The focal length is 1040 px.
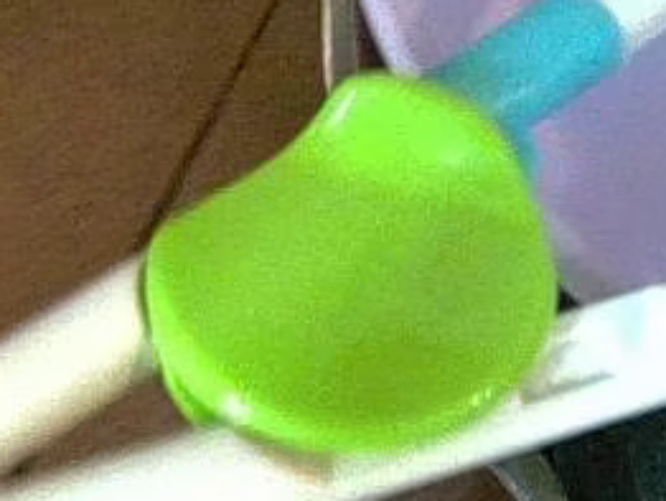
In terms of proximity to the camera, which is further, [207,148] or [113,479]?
[207,148]

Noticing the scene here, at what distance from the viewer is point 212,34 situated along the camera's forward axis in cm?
17.4

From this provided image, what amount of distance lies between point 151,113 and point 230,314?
102 millimetres

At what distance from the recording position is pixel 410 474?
0.218 ft

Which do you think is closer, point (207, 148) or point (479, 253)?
point (479, 253)

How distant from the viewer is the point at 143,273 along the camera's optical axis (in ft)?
0.241

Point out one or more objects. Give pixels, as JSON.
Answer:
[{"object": "white chopsticks", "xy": [179, 451]}]

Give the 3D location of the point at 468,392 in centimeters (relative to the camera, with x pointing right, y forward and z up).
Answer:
(0.8, 6.5, -0.9)

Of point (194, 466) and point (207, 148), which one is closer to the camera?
point (194, 466)

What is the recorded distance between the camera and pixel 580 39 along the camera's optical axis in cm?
8.9

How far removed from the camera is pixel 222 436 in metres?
0.066

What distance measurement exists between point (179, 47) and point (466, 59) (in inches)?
3.78

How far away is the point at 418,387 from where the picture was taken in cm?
6.4

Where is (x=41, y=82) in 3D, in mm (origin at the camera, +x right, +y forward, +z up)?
(-48, 167, 28)

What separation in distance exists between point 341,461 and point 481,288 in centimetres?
1.4

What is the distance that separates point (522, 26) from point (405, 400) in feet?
0.127

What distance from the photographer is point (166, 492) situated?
0.065m

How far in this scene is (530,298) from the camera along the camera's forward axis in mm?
68
